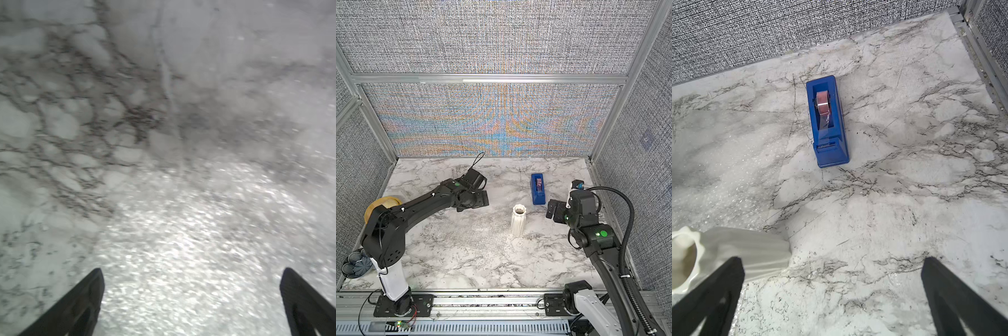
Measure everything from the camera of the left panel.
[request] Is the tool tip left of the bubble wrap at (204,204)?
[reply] Yes.
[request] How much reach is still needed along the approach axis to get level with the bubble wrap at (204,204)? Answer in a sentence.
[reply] The forward distance from the fingertips along the approach axis to the bubble wrap at (204,204) is 82 mm.
